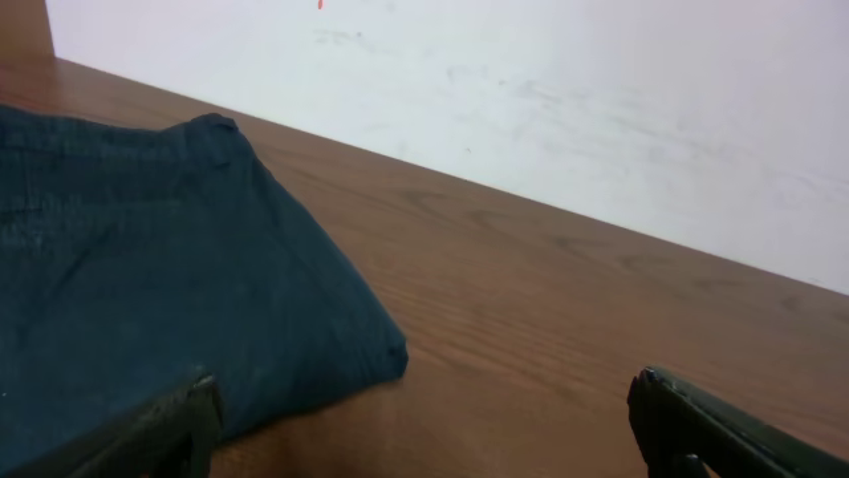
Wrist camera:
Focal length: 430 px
**Question:** Give me the fingertip distance to the navy cloth at pixel (178, 278).
[A] 112 mm
[B] 29 mm
[C] 57 mm
[D] 218 mm
**Answer:** [D] 218 mm

